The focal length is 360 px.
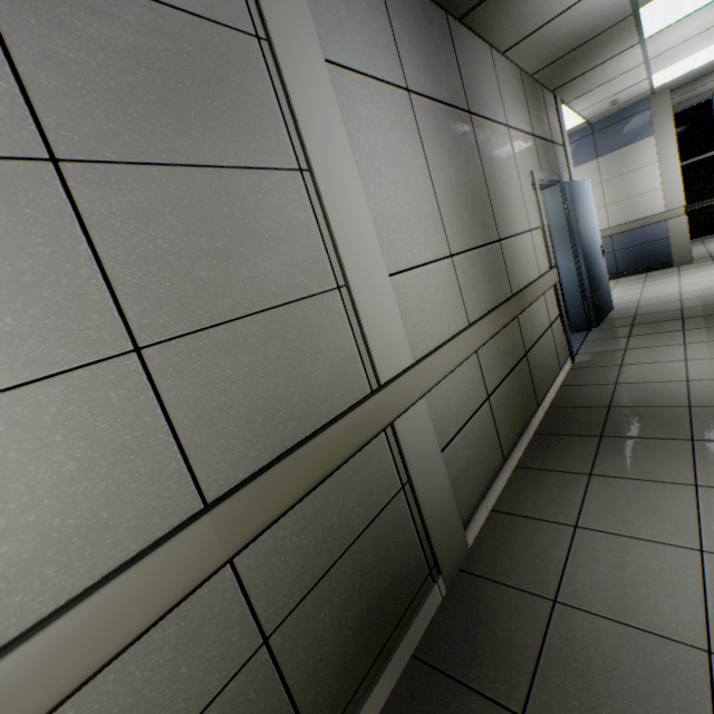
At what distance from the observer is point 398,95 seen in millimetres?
2051

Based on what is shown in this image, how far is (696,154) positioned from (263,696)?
13.2 m

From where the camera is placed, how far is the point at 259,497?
1.11 m

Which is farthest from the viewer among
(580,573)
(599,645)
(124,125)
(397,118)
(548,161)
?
(548,161)

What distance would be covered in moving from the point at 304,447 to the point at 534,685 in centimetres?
125

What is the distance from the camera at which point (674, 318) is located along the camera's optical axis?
454 cm

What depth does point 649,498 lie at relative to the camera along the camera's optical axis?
6.54 feet

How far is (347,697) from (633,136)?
9800 mm

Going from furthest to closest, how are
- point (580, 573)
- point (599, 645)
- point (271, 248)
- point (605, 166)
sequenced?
1. point (605, 166)
2. point (580, 573)
3. point (599, 645)
4. point (271, 248)

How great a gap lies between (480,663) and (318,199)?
2027 mm

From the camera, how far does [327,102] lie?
1.56 metres

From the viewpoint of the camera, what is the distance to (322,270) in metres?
1.47

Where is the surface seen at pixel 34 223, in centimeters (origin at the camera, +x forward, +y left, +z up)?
(82, 75, 31)

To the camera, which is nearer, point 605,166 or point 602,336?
point 602,336

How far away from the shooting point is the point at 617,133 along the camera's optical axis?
723cm

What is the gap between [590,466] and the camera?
2.39 meters

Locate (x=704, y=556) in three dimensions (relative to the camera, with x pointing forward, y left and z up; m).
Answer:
(1.60, -1.55, -0.89)

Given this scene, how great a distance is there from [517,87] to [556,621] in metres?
4.68

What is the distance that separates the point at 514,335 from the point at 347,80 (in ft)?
7.19

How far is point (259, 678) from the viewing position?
43.2 inches

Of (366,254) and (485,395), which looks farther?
(485,395)

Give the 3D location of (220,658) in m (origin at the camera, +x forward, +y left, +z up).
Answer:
(1.02, 0.39, -0.86)

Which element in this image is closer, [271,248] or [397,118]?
[271,248]
